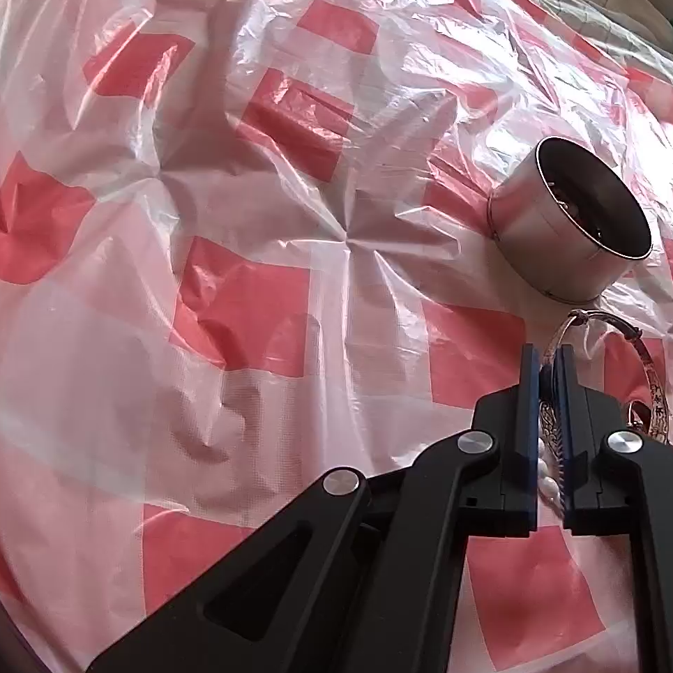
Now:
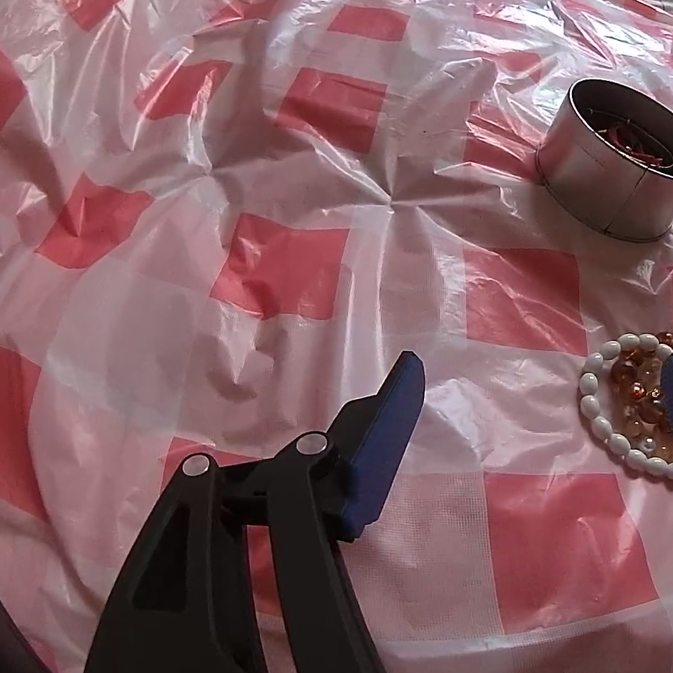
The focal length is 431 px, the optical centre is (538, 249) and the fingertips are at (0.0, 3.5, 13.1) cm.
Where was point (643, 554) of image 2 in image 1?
[588, 593]
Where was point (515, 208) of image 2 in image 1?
[470, 265]
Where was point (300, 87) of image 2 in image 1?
[266, 92]
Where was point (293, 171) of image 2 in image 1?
[252, 193]
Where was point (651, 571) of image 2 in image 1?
[596, 607]
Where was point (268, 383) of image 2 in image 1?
[240, 446]
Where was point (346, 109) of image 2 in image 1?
[311, 128]
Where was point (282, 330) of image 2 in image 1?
[252, 388]
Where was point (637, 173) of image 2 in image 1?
[590, 247]
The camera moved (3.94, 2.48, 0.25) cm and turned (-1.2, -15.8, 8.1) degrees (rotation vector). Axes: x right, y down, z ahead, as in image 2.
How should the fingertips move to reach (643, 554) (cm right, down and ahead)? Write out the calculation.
In image 1: (588, 593)
Lens distortion: too large to triangulate
Estimated depth: about 12.2 cm
Right of the camera: about 3.7 cm
Down from the camera: about 10.9 cm
From the fingertips = (right, down, depth) - fingertips = (3.7, 10.9, 12.2) - (0.0, 3.5, 13.1) = (3.7, 7.4, -0.9) cm
If I closed now, would that point be between the fingertips? no
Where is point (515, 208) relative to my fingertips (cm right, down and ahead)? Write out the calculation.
In image 1: (470, 265)
Lens distortion: small
Without the rotation = (470, 265) rotated by (1.2, 15.8, -8.1) degrees = (592, 257)
Disparity in x = 592 - 515 = 77 px
Pixels from centre = 592 - 538 = 54 px
Depth = (focal length * move right - pixels from centre * move ahead) / disparity = (431 * 3.94 - 54 * 0.25) / 77 = (1698.14 - 13.5) / 77 = 1684.64 / 77 = 21.9 cm
Right of the camera = (x - centre x) * depth / focal length = (515 - 538) * 21.9 / 431 = -1.2 cm
Down from the camera = (y - centre y) * depth / focal length = (208 - 249) * 21.9 / 431 = -2.1 cm
From the fingertips = (right, down, depth) - fingertips = (-1.2, -2.1, 21.9) - (0.0, 3.5, 13.1) = (-1.2, -5.6, 8.8) cm
If I closed now, would that point be between the fingertips? no
